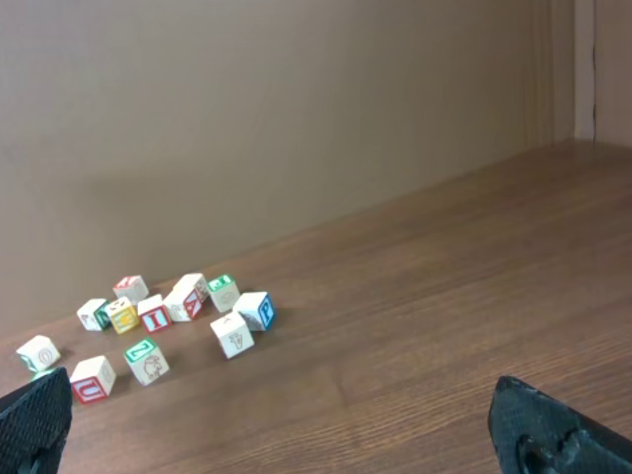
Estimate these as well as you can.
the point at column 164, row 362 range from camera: 42.9cm
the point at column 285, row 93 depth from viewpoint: 57.7cm
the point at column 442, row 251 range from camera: 50.5cm
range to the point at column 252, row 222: 62.8cm
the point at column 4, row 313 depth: 58.3cm
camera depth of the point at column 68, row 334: 55.3cm
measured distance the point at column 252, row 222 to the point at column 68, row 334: 29.1cm
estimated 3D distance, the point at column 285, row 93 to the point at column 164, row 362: 36.9cm
